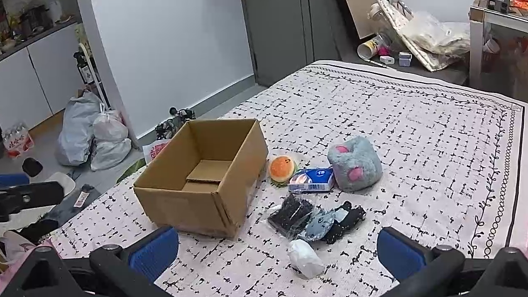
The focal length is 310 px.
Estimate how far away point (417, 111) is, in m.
0.680
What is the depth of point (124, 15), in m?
1.287
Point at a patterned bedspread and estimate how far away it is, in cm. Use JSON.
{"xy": [412, 128], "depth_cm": 61.4}
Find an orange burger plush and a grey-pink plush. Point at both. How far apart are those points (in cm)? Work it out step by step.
Orange burger plush: pixel (283, 168), depth ≈ 54.9 cm
Grey-pink plush: pixel (354, 163), depth ≈ 44.4 cm
Difference in the image plane ≈ 10.2 cm
Depth difference = 54.9 - 44.4 = 10.5 cm
Distance = √(difference in the image plane² + depth difference²) = √(10.2² + 10.5²) = 14.6 cm
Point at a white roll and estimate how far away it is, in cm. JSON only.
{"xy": [306, 258], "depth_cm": 36.8}
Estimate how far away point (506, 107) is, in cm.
60.9
